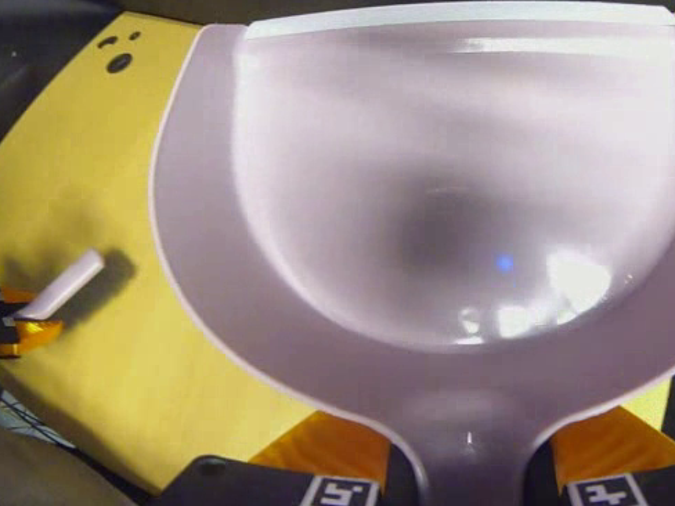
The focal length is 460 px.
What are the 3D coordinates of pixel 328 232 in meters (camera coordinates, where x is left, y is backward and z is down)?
(0.003, -0.162, -0.008)

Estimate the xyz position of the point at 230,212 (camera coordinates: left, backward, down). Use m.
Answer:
(0.041, -0.165, -0.016)

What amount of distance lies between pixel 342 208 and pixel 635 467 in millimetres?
132

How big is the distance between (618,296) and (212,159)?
157 mm

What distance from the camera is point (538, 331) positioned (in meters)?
0.14

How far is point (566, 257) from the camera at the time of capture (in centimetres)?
13.6

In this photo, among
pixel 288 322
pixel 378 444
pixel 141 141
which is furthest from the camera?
pixel 141 141

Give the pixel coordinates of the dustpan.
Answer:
[465,194]

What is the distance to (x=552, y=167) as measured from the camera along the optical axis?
138 mm

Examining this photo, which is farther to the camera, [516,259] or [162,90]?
[162,90]

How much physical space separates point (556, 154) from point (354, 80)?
81mm

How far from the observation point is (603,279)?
0.13m

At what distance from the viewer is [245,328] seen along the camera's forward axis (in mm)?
134

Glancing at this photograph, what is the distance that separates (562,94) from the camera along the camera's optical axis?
5.21 inches

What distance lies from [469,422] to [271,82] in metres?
0.15

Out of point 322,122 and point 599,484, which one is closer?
point 599,484

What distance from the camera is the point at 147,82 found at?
0.71 metres

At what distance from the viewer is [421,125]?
5.97 inches
